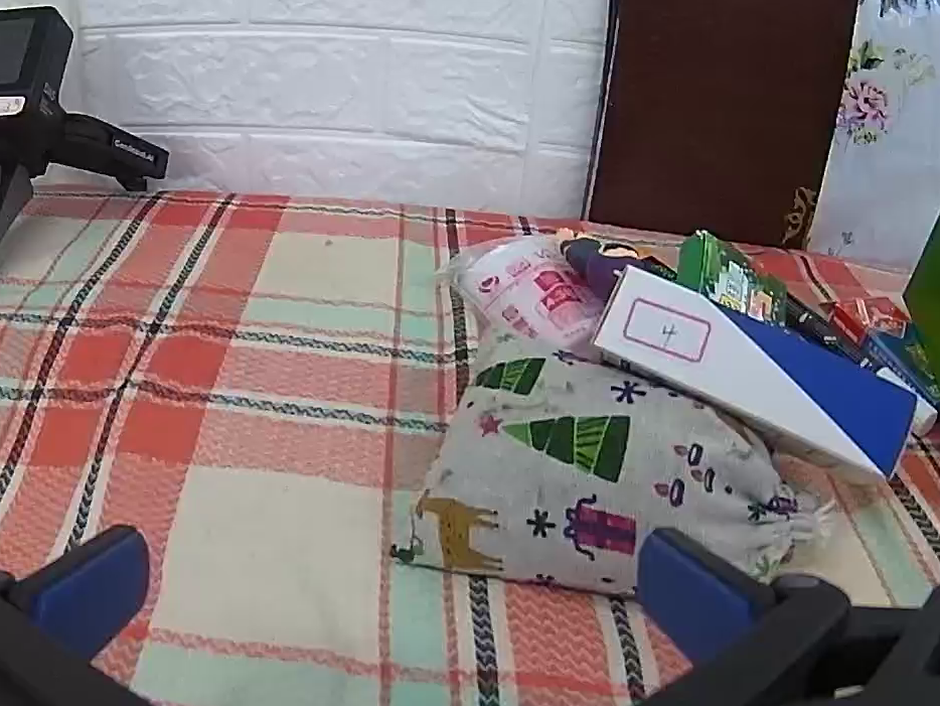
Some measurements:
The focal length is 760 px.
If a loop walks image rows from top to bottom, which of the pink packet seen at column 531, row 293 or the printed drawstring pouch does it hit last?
the printed drawstring pouch

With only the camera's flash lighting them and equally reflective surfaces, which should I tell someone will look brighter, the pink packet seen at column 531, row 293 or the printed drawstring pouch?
the printed drawstring pouch

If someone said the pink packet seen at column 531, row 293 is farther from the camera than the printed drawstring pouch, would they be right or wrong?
right

